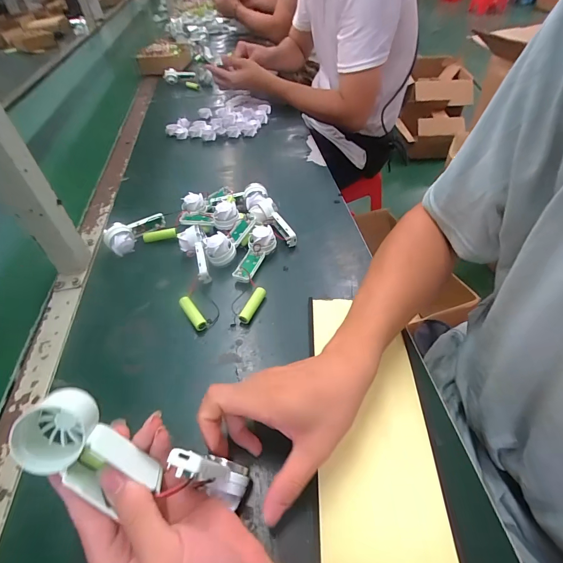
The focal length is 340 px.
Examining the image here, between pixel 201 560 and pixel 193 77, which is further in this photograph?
pixel 193 77

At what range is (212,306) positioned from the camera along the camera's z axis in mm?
426

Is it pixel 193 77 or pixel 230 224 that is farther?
pixel 193 77

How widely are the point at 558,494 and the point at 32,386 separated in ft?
1.642

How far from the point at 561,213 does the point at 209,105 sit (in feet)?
2.817

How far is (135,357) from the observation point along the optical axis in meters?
0.371

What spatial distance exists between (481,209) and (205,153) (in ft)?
1.789

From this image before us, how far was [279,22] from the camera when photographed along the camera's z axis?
1.206m

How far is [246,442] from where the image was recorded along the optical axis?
0.306 metres

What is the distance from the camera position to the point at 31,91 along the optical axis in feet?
3.433

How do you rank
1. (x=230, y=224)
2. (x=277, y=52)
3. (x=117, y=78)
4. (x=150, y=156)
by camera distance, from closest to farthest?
(x=230, y=224) < (x=150, y=156) < (x=277, y=52) < (x=117, y=78)

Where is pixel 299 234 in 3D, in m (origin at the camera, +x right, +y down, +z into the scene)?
(0.026, -0.072, 0.521)

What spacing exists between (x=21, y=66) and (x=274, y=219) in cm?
151.3

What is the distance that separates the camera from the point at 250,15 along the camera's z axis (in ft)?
4.237

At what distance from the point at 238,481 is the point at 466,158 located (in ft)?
1.109

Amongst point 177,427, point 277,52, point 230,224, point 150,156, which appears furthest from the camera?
point 277,52

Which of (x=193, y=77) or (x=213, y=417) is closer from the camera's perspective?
(x=213, y=417)

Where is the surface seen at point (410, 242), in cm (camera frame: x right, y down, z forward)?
(13.8, -4.2, 37.1)

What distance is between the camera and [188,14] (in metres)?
1.312

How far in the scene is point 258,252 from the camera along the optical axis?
472 mm

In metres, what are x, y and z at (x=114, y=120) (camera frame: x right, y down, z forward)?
(-0.650, -0.623, 1.285)

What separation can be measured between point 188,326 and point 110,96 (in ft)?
4.126

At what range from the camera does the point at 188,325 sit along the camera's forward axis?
0.404m
